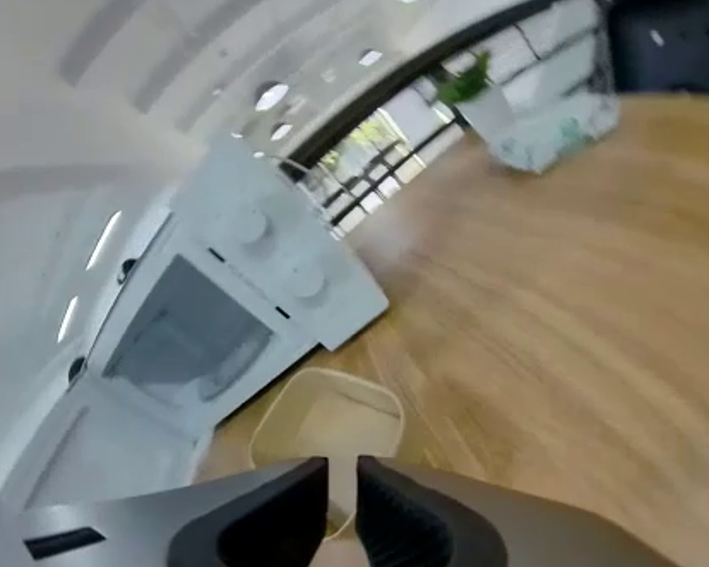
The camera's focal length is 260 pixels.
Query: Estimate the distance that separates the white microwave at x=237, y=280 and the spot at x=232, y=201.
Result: Roughly 101 mm in a straight line.
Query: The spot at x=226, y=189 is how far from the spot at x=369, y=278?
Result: Roughly 168 mm in a straight line.
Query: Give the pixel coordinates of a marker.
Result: This photo doesn't show any marker.
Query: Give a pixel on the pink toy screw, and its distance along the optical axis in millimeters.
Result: I can't answer that: there isn't a pink toy screw in the photo.
